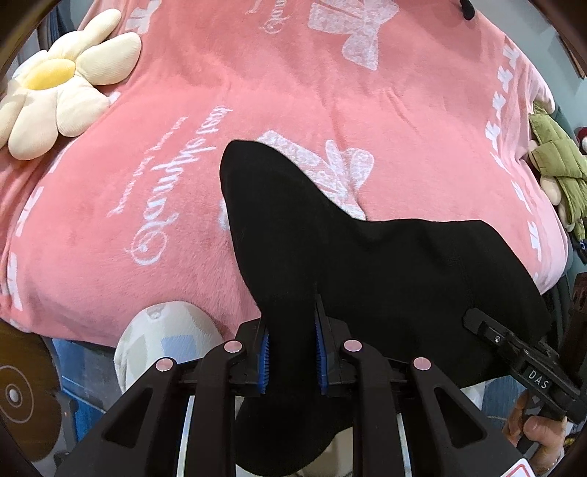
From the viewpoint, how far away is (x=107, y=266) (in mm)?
201

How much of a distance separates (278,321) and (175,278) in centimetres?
15.6

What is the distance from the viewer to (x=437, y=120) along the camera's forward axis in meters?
0.444

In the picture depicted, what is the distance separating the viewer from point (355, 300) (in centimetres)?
17.0

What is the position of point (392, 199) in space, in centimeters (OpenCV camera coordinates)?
(14.3, -6.8, 30.6)

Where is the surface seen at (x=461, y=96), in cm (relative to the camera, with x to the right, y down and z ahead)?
(51.5, -46.1, 43.7)

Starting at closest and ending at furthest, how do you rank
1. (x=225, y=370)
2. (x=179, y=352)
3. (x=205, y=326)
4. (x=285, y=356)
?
(x=225, y=370), (x=285, y=356), (x=179, y=352), (x=205, y=326)

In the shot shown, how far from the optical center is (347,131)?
385mm

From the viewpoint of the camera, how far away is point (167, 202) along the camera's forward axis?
22.6cm

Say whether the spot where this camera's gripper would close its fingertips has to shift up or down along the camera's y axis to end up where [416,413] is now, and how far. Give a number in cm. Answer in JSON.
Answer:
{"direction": "down", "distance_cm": 1.9}

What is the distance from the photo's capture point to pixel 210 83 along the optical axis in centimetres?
37.6

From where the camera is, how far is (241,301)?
0.223 metres

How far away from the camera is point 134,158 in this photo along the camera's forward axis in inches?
9.76

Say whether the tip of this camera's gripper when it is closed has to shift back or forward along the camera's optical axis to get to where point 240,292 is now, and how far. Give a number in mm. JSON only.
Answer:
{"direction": "forward", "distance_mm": 92}

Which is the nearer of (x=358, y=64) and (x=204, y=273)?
(x=204, y=273)

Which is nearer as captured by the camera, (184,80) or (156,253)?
(156,253)

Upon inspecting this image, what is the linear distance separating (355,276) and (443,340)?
3.85 inches

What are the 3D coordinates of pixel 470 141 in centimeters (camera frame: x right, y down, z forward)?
(49.4, -29.3, 44.4)

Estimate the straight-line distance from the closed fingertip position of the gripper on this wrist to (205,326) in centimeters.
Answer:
11.5

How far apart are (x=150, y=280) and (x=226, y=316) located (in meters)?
0.094

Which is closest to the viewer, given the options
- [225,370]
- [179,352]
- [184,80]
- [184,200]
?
[225,370]

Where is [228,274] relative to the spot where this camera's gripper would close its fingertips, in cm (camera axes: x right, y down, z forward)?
(-6.7, -0.6, 9.2)

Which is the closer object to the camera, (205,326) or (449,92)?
(205,326)

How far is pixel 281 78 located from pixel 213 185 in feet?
1.172

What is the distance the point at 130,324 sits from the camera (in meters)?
0.178

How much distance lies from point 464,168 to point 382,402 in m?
0.509

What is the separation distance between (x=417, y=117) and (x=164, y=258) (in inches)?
22.81
